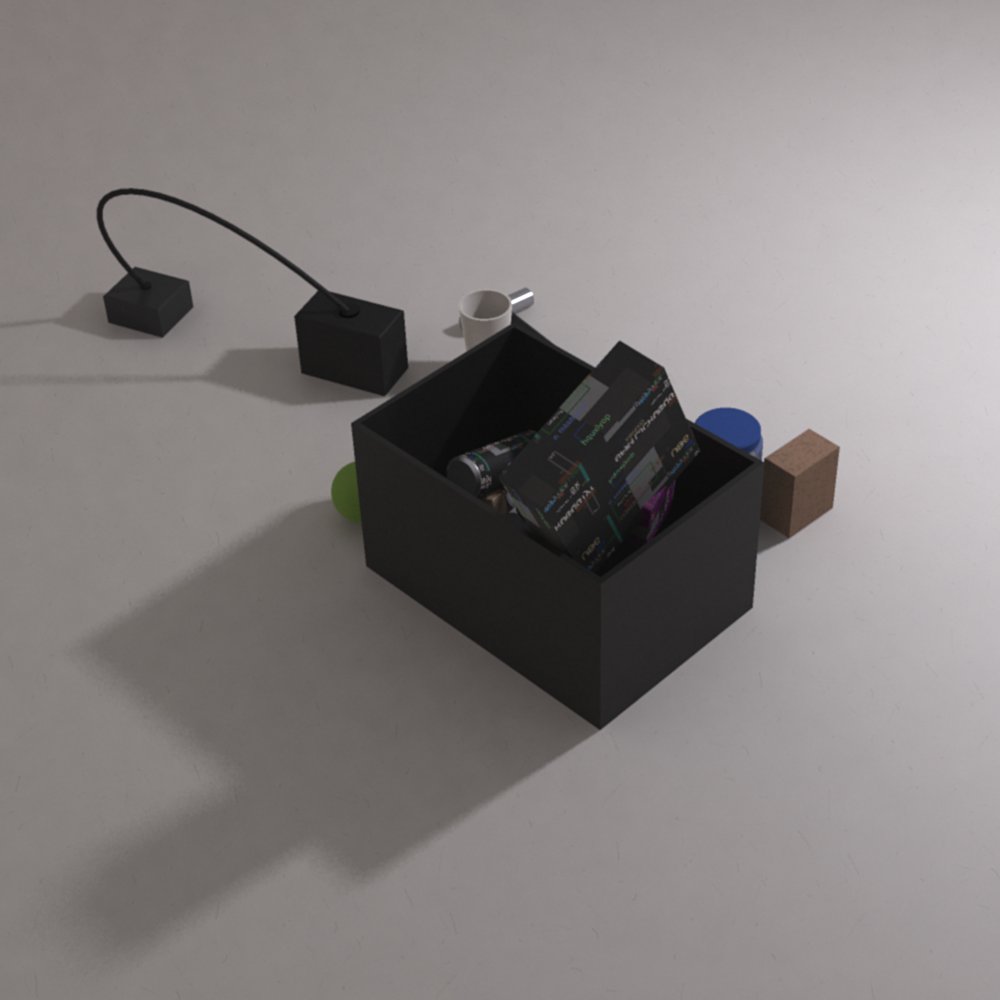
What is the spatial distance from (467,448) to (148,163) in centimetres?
97.2

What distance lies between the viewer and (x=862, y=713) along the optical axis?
2.063 m

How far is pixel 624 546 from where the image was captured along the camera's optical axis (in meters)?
2.271

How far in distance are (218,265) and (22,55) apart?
30.43 inches

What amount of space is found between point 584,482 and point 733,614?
1.147 ft

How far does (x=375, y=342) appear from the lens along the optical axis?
2.451m

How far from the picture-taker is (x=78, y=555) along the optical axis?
229.3 cm

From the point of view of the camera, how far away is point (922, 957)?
1.825 meters

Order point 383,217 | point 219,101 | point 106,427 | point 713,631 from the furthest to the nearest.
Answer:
point 219,101 > point 383,217 > point 106,427 > point 713,631

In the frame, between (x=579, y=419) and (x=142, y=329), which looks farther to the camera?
(x=142, y=329)

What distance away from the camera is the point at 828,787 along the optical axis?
1986mm

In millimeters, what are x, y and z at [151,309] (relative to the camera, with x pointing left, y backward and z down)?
(477, -2593, -261)

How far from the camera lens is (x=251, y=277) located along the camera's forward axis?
107.36 inches

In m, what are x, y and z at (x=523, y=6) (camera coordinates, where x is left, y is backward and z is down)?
(-0.041, -3.331, -0.868)

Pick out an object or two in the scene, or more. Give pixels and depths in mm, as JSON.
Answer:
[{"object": "box", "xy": [799, 483], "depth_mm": 2226}]

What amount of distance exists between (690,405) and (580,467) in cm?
62.3

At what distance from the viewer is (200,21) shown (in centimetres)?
332.6

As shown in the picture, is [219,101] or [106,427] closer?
[106,427]
